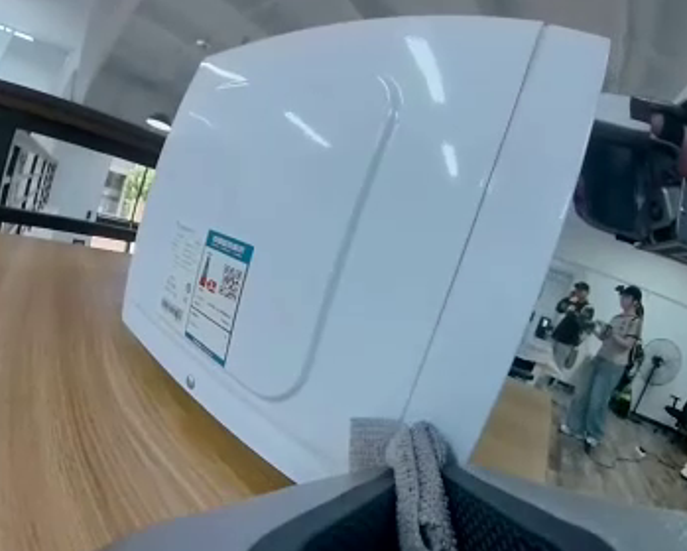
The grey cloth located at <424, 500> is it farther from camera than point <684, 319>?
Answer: Nope
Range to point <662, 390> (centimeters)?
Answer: About 291.1 cm
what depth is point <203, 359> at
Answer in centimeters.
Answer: About 17.2 cm
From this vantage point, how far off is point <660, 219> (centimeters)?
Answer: About 14.7 cm
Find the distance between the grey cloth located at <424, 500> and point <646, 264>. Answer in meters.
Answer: About 6.218 m
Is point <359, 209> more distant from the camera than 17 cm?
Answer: Nope
